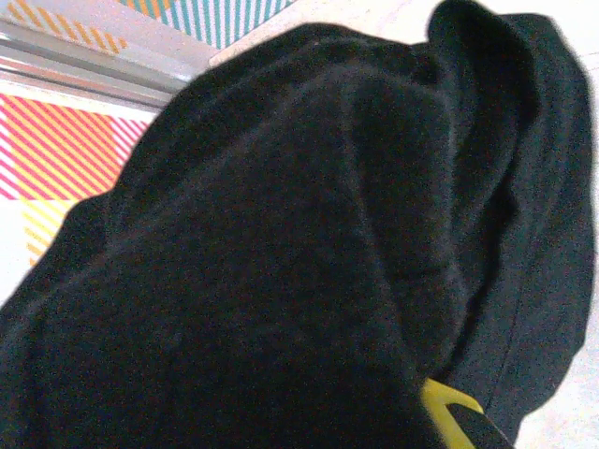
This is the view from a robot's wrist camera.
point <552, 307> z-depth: 19.0 centimeters
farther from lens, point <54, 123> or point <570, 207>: point <54, 123>
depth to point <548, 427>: 23.0 centimeters
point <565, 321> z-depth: 19.8 centimeters
